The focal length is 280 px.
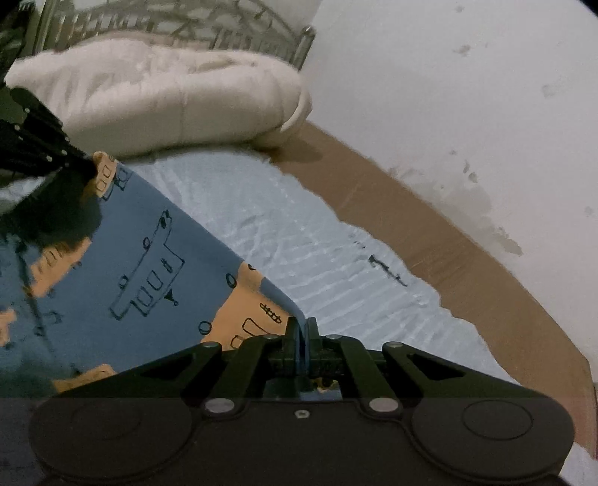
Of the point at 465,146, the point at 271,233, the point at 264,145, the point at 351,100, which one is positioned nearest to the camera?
the point at 271,233

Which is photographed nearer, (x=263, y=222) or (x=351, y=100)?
(x=263, y=222)

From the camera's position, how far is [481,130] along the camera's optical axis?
85.6cm

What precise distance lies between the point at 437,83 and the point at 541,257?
32.83 inches

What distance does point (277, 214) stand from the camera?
1.394 ft

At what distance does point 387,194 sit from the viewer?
921mm

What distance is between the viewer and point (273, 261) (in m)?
0.34

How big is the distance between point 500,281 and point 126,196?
98.0 cm

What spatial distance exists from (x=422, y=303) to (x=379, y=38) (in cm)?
135.3

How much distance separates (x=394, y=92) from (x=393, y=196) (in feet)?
1.94

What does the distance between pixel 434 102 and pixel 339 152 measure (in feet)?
1.61

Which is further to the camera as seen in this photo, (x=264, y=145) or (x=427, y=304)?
(x=264, y=145)

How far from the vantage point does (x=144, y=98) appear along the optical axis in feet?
1.17

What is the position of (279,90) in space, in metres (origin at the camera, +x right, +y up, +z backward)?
(-0.061, 0.429, -0.623)

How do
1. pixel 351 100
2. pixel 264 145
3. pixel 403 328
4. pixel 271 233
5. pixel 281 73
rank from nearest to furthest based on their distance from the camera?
pixel 403 328, pixel 271 233, pixel 281 73, pixel 264 145, pixel 351 100

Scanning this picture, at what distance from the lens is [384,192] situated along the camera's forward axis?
3.009ft

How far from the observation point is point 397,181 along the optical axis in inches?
44.29

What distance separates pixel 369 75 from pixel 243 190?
114.2 cm

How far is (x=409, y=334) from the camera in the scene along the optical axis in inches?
12.38

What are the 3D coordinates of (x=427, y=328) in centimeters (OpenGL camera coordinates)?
(16.3, -9.2, -33.3)

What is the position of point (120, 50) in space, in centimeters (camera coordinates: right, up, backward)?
(-48.9, 55.7, -46.9)

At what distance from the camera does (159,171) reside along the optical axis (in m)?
0.41

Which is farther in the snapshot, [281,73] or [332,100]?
[332,100]
